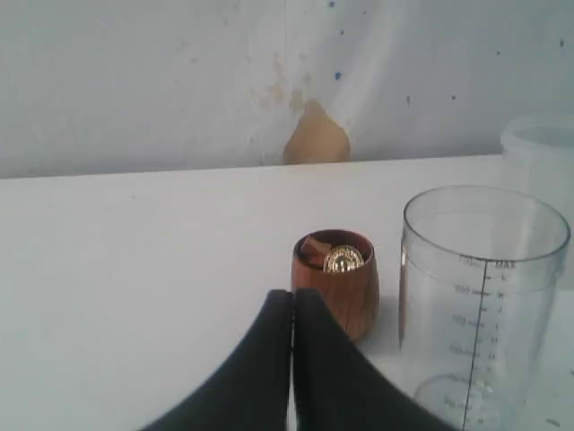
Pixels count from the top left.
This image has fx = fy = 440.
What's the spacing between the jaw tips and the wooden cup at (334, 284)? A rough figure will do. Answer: 226 mm
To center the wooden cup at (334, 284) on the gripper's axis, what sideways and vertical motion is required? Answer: right by 35 mm and down by 111 mm
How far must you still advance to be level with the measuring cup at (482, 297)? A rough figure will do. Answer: 100 mm
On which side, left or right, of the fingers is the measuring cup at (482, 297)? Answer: right
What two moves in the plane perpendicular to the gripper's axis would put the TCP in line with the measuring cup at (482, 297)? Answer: right by 101 mm and down by 61 mm
